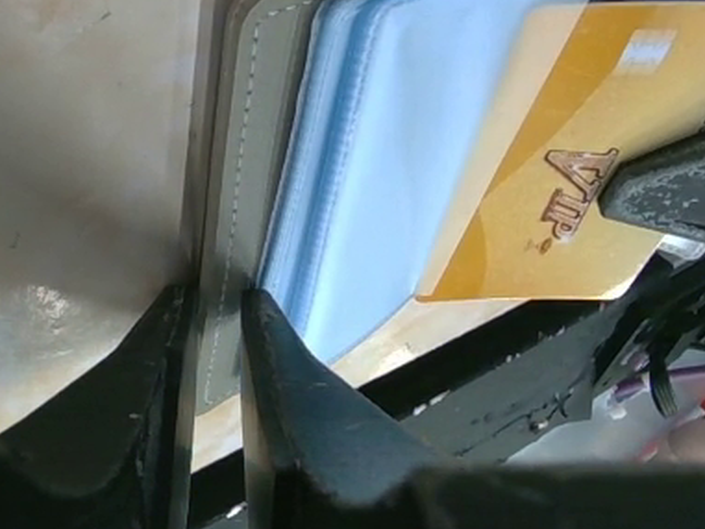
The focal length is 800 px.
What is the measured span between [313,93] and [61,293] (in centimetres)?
5.1

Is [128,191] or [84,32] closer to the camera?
[84,32]

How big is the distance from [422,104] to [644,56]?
1.92 inches

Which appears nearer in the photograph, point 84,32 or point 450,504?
point 450,504

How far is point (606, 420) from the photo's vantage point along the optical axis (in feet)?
1.647

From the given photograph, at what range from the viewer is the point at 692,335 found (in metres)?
0.416

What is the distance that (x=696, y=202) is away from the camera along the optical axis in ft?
0.586

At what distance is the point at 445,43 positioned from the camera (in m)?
0.128

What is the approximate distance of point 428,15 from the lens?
12.0 centimetres

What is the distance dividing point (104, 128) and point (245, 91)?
21 millimetres

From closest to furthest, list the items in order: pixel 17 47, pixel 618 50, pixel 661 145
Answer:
pixel 17 47
pixel 618 50
pixel 661 145

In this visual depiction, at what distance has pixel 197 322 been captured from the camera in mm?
151

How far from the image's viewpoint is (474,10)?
127 millimetres

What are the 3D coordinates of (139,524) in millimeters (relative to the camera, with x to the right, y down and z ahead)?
(-18, 22, 67)

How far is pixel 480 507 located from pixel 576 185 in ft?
0.508

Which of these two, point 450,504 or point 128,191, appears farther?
point 128,191

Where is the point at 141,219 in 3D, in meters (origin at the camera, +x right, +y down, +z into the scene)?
(-0.034, -0.007, 0.124)

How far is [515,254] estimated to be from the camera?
19.4cm

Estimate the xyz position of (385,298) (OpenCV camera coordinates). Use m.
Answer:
(0.007, 0.007, 0.182)

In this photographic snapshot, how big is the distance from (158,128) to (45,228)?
0.87 inches

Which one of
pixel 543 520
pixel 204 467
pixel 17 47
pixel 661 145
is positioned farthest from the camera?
pixel 204 467

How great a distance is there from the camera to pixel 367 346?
0.731 feet

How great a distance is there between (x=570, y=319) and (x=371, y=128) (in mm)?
226
